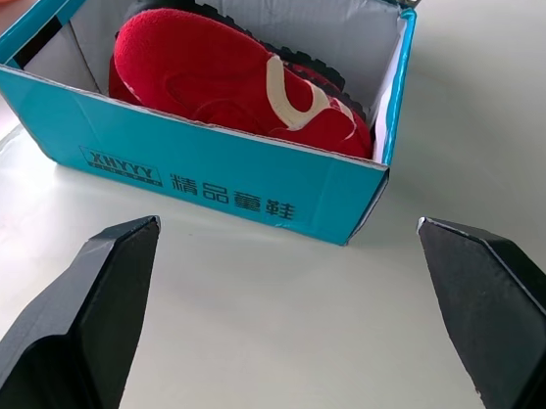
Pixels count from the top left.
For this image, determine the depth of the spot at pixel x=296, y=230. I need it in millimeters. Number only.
248
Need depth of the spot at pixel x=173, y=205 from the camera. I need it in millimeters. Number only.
255
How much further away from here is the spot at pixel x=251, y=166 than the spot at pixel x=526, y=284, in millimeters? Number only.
134
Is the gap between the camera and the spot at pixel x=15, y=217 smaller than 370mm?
Yes
